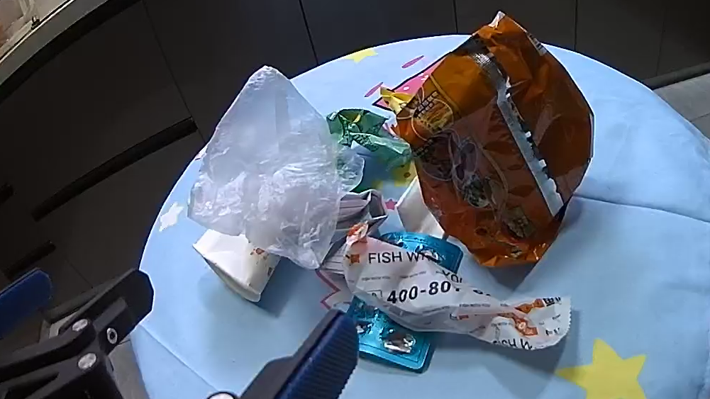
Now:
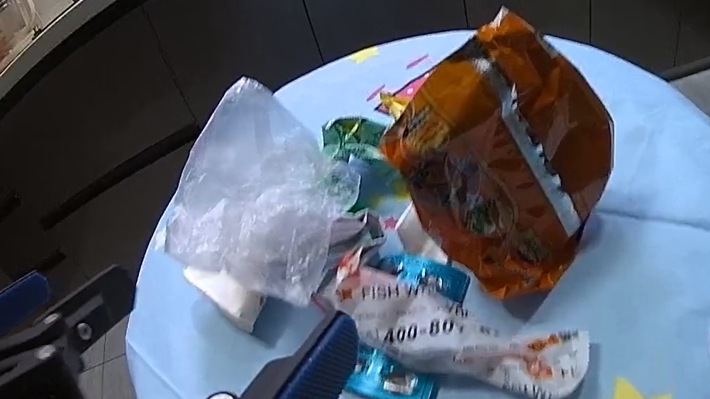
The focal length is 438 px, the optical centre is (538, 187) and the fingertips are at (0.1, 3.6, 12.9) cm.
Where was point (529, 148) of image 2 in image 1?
[519, 134]
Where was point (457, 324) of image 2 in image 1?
[454, 286]
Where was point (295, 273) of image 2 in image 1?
[307, 239]
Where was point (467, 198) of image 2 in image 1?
[465, 175]
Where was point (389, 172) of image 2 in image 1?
[389, 159]
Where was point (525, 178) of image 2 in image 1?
[515, 160]
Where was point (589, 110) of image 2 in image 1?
[572, 104]
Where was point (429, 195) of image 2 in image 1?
[434, 168]
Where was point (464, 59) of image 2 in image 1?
[467, 53]
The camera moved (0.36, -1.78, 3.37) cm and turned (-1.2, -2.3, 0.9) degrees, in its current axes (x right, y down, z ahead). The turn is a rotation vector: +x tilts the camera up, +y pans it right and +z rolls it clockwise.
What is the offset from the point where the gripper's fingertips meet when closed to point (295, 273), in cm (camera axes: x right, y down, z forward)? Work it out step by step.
Same point in image 1: (307, 239)
Lens distortion: too large to triangulate
Estimated depth ≈ 21.0 cm
Right of the camera ≈ -13.3 cm
Down from the camera ≈ 4.7 cm
From the fingertips = (right, down, depth) - fingertips = (-13.3, 4.7, 21.0) - (0.1, 3.6, 12.9) = (-13.4, 1.1, 8.1) cm
Is that point where the fingertips would close? no
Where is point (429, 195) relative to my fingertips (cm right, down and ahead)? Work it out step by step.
Same point in image 1: (434, 168)
Lens distortion: small
Corrected for the turn = (434, 168) rotated by (1.2, 2.3, -0.9) degrees = (452, 160)
Disparity in y = 160 - 195 = -35 px
Pixels from centre = 160 - 187 = -27 px
Depth = (focal length × move down - pixels from centre × move ahead) / disparity = (438 × (-1.78) - (-27) × 3.37) / (-35) = (-779.64 - (-90.99)) / (-35) = -688.65 / (-35) = 19.7 cm
Right of the camera = (x - centre x) × depth / focal length = (429 - 538) × 19.7 / 438 = -4.9 cm
Down from the camera = (y - centre y) × depth / focal length = (195 - 187) × 19.7 / 438 = 0.4 cm
From the fingertips = (right, down, depth) - fingertips = (-4.9, 0.4, 19.7) - (0.1, 3.6, 12.9) = (-5.0, -3.2, 6.8) cm
Is that point where the fingertips would close? no
